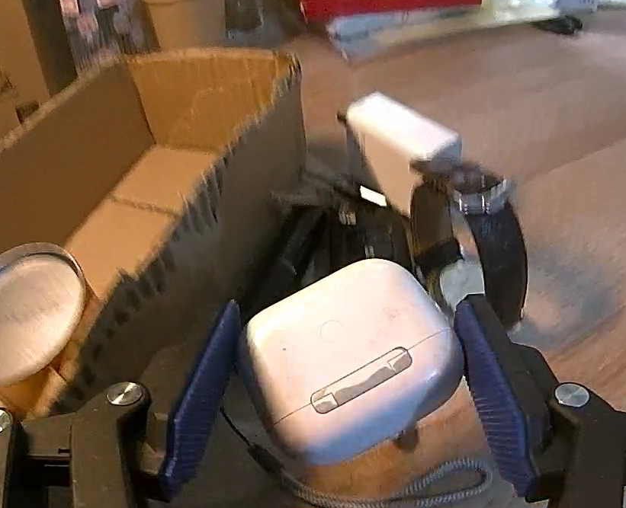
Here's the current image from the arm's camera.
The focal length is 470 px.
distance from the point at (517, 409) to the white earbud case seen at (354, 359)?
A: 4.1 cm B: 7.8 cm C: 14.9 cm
A
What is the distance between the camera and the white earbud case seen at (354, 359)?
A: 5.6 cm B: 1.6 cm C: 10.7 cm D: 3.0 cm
C
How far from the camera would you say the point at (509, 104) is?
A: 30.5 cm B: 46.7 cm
A
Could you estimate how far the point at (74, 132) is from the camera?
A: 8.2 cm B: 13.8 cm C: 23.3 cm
C
